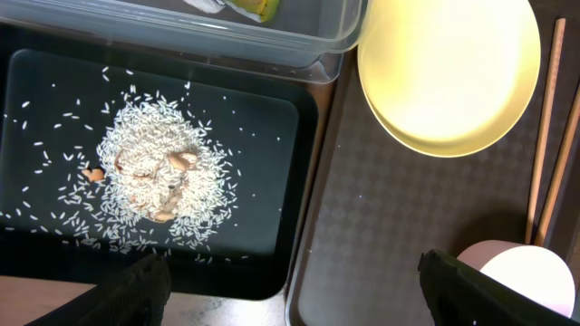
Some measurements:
Relative to my fingers, the black tray at (45, 59) is on my left.
Measured along the approach axis, the fingertips are short of the black tray at (45, 59) by seven inches.
